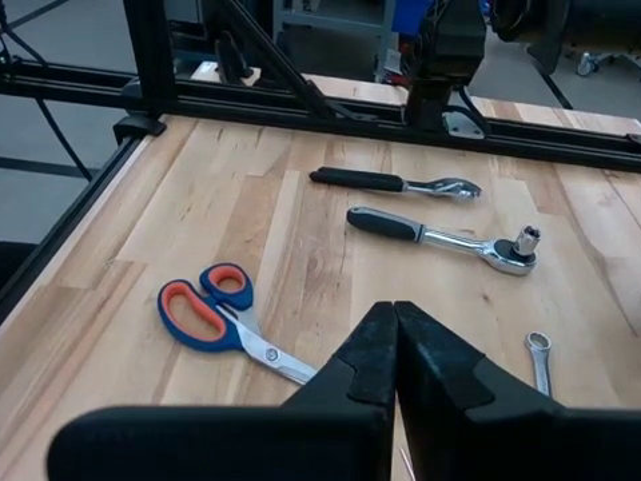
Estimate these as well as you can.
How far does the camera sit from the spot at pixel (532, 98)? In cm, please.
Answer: 274.6 centimetres
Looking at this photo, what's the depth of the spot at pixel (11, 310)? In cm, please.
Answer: 35.9 centimetres
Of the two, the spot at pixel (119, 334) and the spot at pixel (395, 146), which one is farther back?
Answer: The spot at pixel (395, 146)
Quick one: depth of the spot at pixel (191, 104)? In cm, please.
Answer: 59.7 centimetres
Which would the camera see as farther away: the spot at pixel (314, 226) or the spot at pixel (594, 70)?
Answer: The spot at pixel (594, 70)
